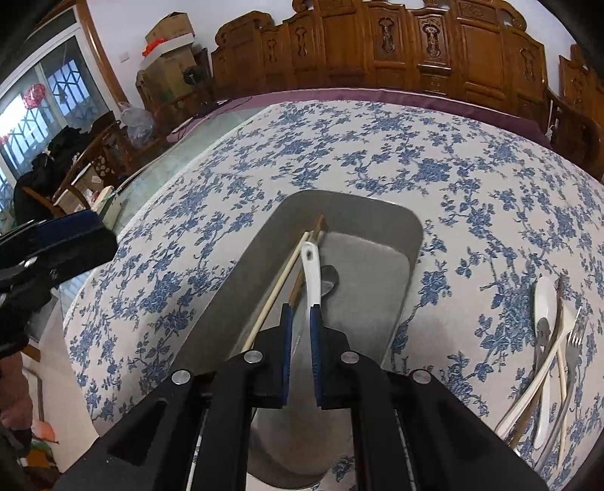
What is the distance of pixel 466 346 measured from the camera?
5.44 inches

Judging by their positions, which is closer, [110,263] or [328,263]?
[328,263]

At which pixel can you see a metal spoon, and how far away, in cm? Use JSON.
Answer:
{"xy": [330, 277], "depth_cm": 20.4}

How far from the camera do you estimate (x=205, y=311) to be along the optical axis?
152 mm

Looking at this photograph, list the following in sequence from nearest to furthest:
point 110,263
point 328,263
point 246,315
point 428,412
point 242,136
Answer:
point 428,412 < point 246,315 < point 328,263 < point 110,263 < point 242,136

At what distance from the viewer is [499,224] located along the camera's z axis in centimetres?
19.0

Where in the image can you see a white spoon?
[311,272]

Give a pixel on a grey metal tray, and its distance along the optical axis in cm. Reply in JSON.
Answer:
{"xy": [362, 211], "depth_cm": 19.5}

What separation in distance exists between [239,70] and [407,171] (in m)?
1.585

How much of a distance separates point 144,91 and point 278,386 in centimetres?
209.2

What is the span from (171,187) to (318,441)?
1.611 feet

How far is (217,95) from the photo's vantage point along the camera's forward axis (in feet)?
4.693

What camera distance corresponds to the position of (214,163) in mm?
424

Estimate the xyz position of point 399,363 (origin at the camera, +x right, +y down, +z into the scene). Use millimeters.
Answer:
(74, 81, 149)

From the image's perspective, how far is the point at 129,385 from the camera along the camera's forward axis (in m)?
0.178

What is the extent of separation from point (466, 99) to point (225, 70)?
1560mm

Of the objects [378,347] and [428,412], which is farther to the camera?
[378,347]

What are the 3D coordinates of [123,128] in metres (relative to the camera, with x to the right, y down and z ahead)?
(-1.310, -0.935, 1.152)

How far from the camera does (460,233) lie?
0.198 meters

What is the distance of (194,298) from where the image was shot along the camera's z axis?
0.755ft
